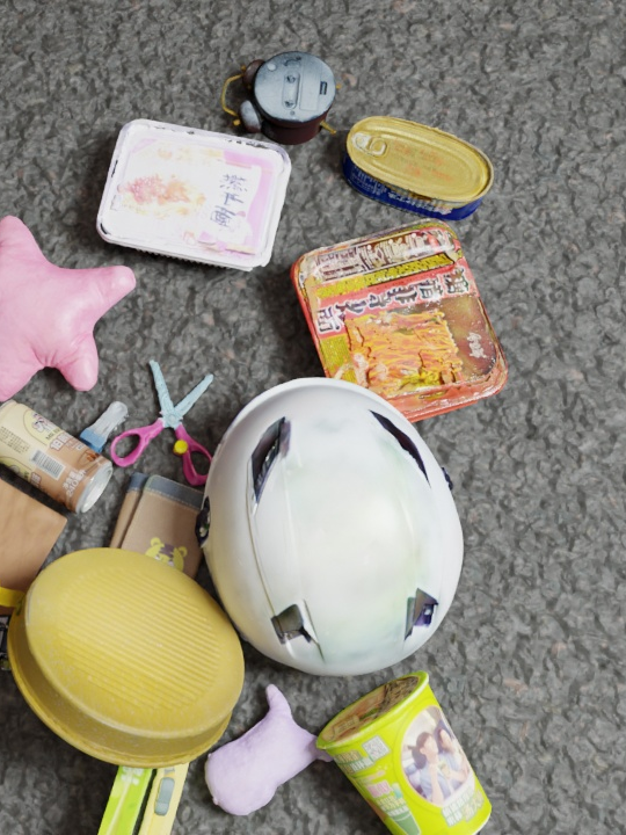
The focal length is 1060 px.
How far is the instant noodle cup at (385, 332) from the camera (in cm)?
100.6
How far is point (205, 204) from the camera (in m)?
1.028
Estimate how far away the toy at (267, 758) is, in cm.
92.4
